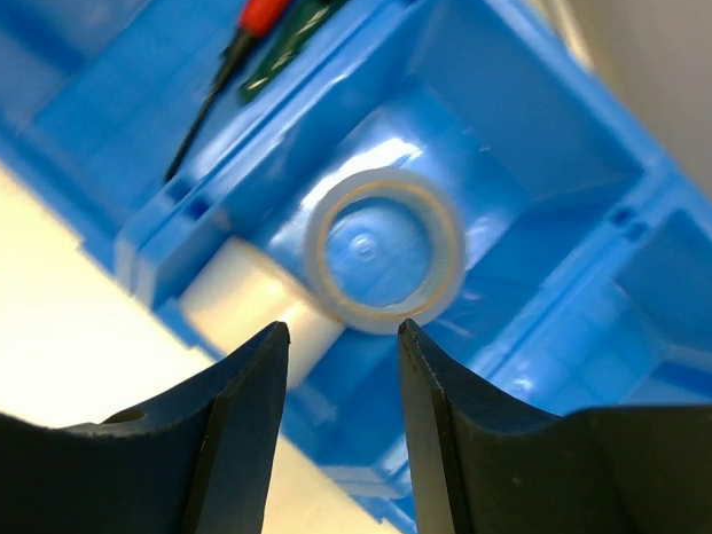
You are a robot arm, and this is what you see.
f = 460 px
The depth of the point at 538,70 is 22 cm.
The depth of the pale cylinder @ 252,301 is 23 cm.
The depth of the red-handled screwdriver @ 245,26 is 30 cm.
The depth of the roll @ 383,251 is 31 cm.
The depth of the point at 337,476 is 25 cm.
